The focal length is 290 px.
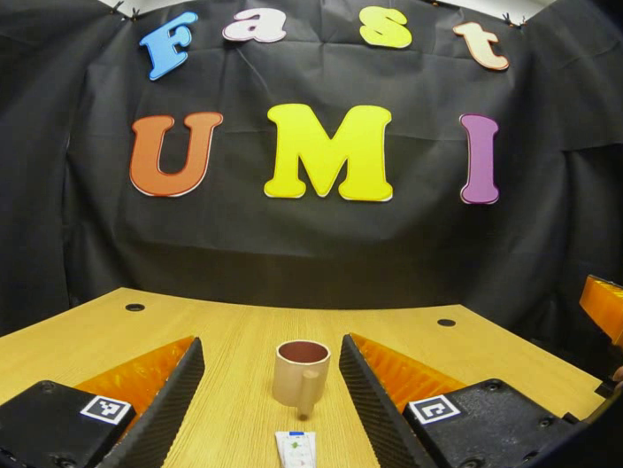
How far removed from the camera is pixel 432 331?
1.868ft

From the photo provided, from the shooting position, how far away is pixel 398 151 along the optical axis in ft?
2.312

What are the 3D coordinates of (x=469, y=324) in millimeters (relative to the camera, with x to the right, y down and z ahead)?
(399, 256, 594)

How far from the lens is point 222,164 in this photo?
27.63 inches

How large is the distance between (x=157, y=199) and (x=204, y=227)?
0.171 m

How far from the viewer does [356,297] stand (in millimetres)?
745

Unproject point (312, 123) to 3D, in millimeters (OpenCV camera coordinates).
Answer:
(9, -326, 690)

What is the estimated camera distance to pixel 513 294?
0.694 metres

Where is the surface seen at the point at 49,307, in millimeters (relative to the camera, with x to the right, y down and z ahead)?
(-823, 284, 580)

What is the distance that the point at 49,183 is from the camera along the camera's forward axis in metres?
0.581

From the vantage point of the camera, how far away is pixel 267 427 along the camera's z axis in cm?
25.8

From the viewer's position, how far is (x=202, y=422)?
0.808 ft

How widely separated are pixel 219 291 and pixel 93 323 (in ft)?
1.209

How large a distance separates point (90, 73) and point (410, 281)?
1.314 metres

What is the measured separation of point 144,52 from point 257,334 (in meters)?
1.115

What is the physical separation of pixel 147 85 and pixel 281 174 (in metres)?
0.603

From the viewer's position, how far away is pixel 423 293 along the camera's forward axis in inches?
29.43

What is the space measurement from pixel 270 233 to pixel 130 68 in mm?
854
